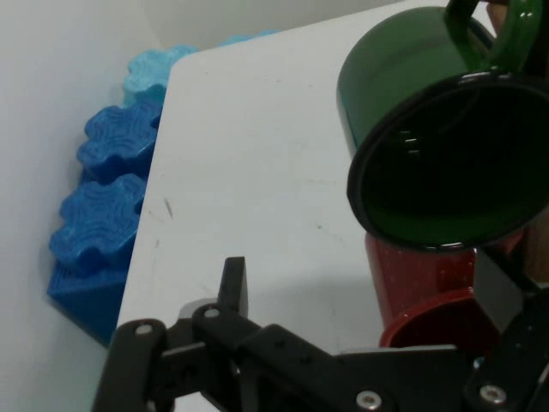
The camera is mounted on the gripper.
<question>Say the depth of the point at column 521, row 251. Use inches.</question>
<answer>11.9 in.</answer>
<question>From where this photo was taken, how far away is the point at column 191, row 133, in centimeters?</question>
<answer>64.0 cm.</answer>
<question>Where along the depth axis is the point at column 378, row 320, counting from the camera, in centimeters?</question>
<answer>42.3 cm.</answer>
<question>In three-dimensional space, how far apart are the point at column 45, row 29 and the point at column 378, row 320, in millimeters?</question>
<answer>627 mm.</answer>
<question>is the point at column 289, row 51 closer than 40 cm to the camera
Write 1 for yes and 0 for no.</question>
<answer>0</answer>
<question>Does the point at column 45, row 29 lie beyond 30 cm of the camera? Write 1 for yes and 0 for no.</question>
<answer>1</answer>
